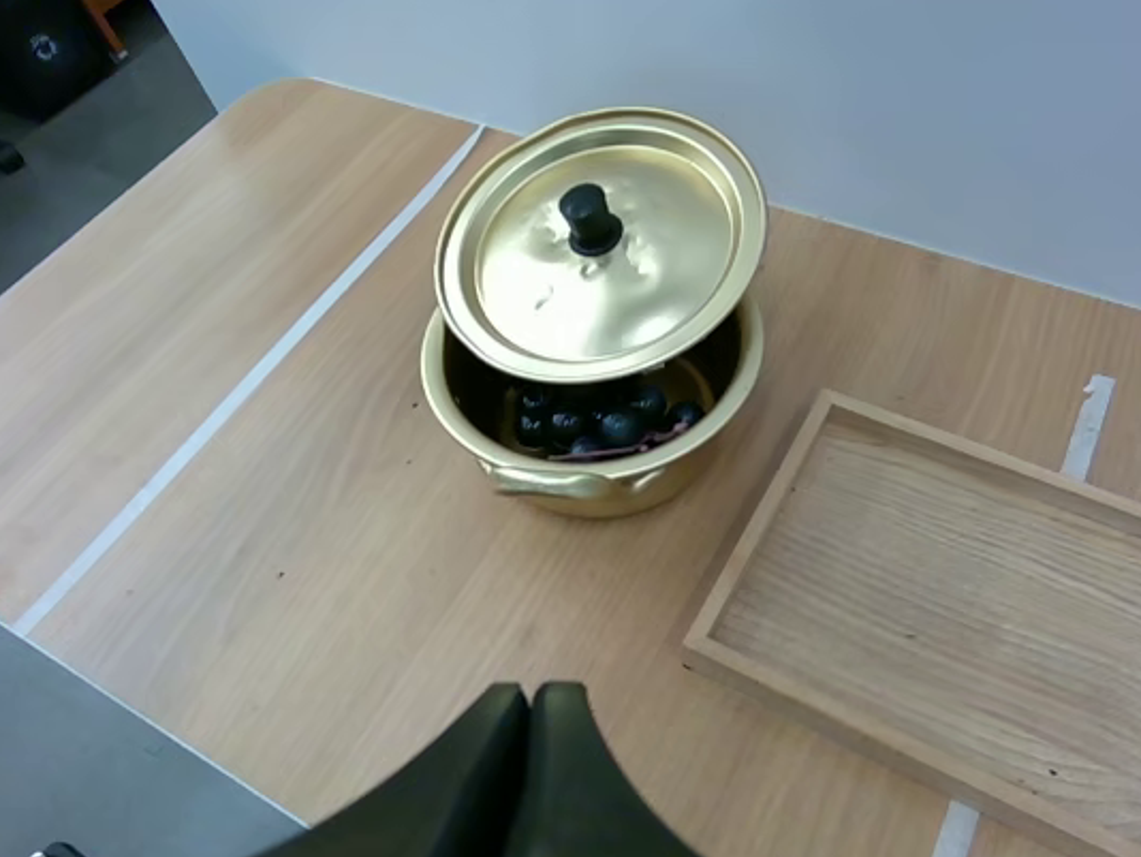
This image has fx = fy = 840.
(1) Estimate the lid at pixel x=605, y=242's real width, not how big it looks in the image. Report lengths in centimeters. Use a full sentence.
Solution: For the lid at pixel x=605, y=242, the width is 15.5 cm.
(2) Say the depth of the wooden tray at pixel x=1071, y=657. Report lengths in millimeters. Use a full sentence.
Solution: The depth of the wooden tray at pixel x=1071, y=657 is 361 mm.
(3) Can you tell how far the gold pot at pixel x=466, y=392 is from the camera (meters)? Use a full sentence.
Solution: In this image, the depth of the gold pot at pixel x=466, y=392 is roughly 0.415 m.
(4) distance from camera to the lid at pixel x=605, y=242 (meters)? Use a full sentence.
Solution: Looking through the camera, the lid at pixel x=605, y=242 is about 0.383 m away.
